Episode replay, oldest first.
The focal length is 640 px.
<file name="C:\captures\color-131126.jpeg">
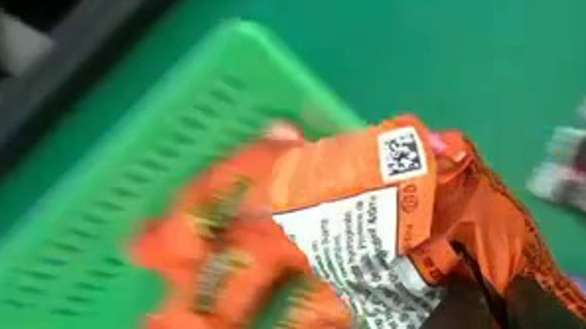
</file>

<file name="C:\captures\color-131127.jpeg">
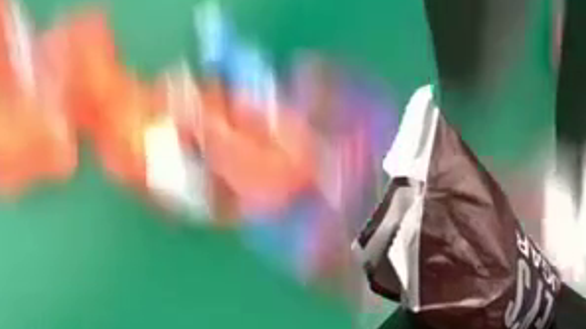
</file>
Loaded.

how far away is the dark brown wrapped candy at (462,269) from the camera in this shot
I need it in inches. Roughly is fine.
3 inches.
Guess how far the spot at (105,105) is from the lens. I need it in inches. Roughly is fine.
11 inches.
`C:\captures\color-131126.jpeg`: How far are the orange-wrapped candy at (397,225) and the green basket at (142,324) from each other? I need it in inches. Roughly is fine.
8 inches.
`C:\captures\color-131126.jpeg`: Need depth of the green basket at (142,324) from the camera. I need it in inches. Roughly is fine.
10 inches.
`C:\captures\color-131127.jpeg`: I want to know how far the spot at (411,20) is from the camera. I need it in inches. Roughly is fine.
14 inches.
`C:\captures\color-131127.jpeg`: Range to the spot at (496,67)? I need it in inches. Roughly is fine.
4 inches.
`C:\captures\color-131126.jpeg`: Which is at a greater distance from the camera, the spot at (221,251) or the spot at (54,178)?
The spot at (54,178).
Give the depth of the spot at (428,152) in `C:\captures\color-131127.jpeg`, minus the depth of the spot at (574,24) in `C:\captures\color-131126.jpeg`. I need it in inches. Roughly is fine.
-6 inches.
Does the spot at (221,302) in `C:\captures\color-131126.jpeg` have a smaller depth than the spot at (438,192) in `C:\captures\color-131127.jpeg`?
No.
